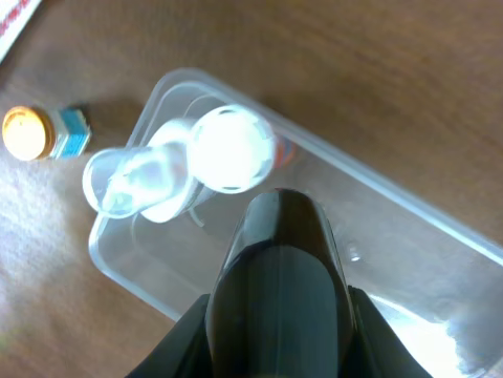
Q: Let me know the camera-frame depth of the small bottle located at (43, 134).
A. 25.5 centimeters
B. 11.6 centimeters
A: A. 25.5 centimeters
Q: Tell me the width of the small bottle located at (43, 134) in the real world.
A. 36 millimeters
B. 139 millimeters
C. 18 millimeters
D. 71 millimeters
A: A. 36 millimeters
